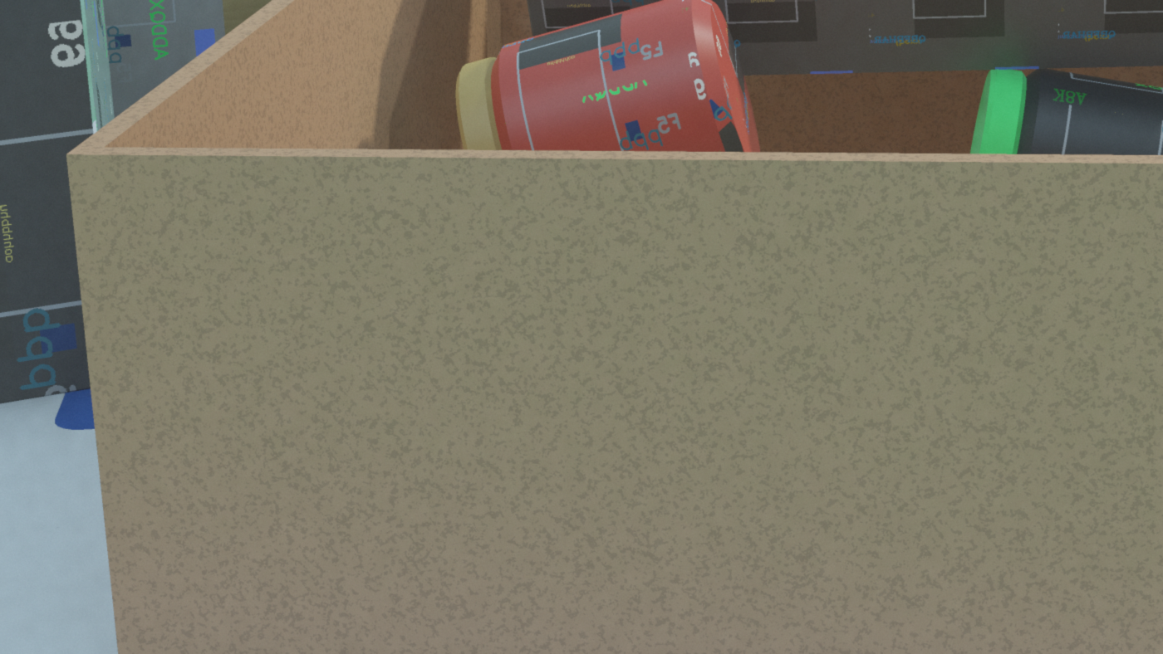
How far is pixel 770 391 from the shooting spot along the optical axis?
0.705m

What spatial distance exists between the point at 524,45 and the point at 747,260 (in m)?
0.332

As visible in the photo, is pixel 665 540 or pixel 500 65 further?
pixel 500 65

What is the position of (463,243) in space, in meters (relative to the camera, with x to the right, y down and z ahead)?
(-0.033, -0.023, 0.706)

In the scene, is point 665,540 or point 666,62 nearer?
point 665,540

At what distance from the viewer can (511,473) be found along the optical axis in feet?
2.382

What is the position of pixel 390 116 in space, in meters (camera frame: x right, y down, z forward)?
(-0.080, -0.088, 1.061)

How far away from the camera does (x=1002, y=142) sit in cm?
103.9

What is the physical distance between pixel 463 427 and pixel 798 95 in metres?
0.596

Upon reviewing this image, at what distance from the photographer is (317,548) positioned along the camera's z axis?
744mm

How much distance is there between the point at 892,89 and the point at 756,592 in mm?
592

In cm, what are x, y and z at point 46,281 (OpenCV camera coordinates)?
(-21.3, -1.8, 101.1)

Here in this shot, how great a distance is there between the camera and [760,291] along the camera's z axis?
0.696 meters

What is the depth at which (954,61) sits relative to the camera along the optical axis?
1.060 meters

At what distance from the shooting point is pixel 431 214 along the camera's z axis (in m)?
0.704

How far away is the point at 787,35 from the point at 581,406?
0.384 metres

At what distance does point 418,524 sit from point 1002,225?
0.622 feet

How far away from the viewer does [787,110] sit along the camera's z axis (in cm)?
128.7

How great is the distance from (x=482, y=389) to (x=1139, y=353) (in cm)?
18.2

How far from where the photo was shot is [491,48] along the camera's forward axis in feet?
4.165

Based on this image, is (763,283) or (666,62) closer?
(763,283)
